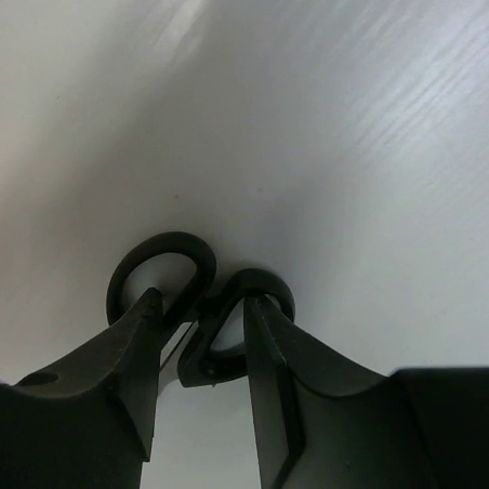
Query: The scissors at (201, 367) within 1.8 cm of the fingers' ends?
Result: no
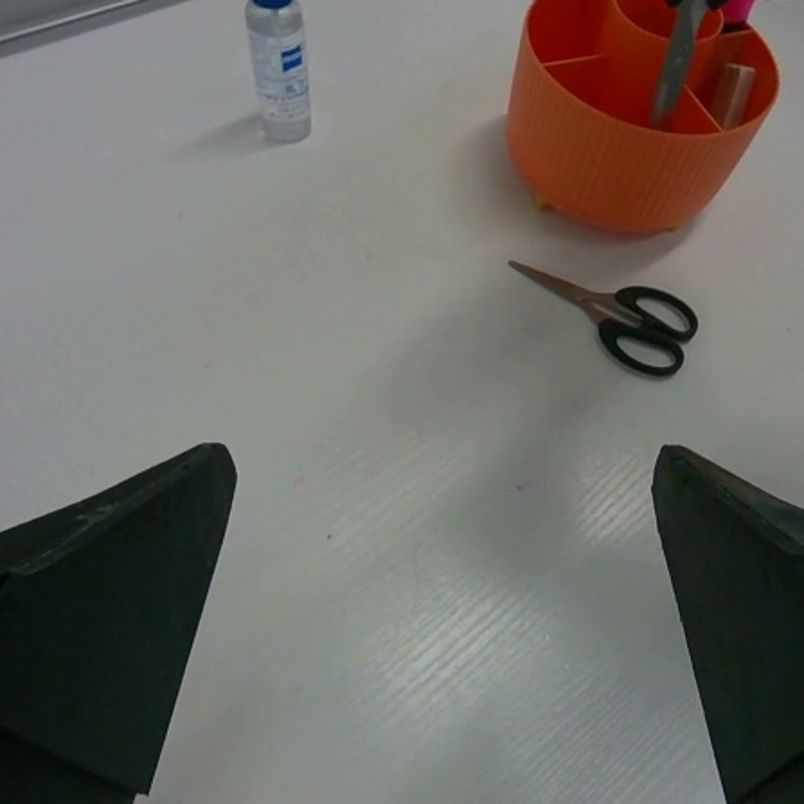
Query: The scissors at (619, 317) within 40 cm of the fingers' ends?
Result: yes
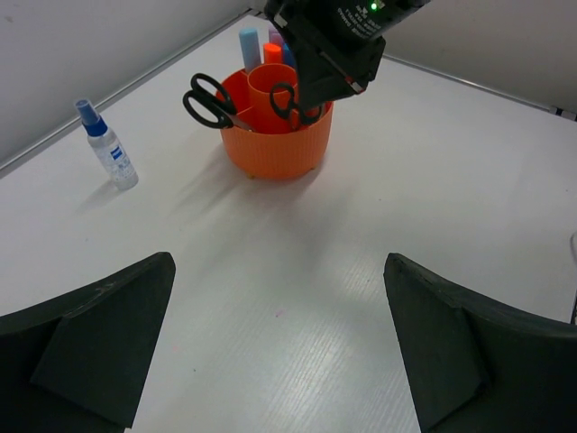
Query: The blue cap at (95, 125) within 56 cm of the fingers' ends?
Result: yes
